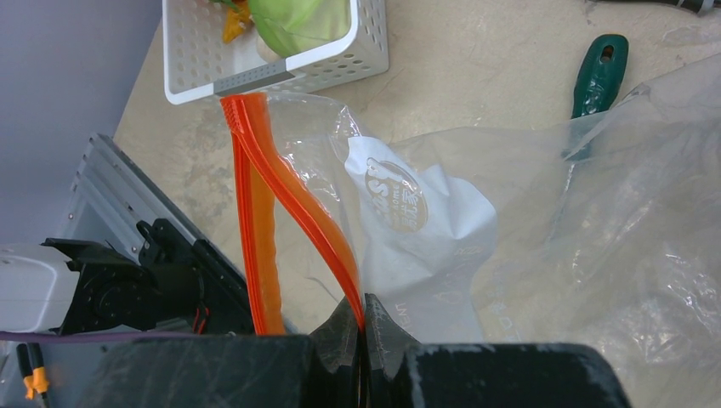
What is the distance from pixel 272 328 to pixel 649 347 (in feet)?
0.852

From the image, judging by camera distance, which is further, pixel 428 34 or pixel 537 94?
pixel 428 34

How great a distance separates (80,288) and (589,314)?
15.40 inches

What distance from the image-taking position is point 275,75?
0.293 meters

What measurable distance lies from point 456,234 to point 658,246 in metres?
0.135

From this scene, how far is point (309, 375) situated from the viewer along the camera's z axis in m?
0.031

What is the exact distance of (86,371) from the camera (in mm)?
533

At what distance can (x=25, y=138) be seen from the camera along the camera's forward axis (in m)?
0.480

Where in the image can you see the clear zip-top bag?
(510, 256)

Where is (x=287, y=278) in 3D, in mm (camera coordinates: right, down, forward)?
(-83, 73, 386)

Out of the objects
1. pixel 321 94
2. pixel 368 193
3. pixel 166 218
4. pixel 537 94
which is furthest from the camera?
pixel 166 218

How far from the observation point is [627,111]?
0.255 m

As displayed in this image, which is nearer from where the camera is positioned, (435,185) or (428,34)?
(435,185)

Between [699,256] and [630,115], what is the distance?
10.3 centimetres

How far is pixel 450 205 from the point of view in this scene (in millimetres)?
270

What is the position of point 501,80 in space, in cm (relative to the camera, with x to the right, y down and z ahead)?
(10.9, -10.4, 29.7)

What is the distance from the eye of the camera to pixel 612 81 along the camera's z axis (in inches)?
9.59

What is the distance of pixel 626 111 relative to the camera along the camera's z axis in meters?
0.255
